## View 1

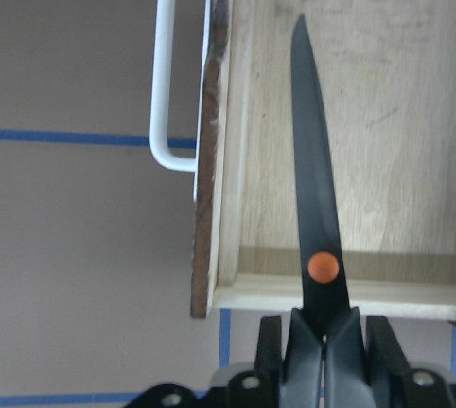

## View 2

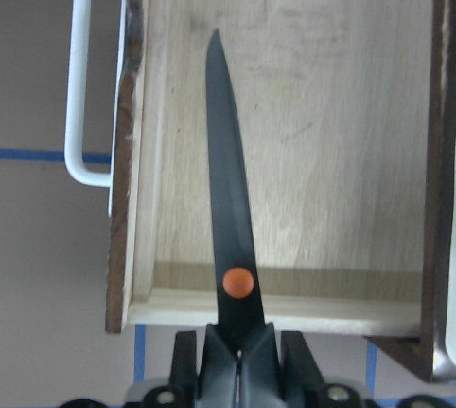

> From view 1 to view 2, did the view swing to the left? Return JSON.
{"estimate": "no"}
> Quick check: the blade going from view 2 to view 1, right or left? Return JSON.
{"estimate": "right"}
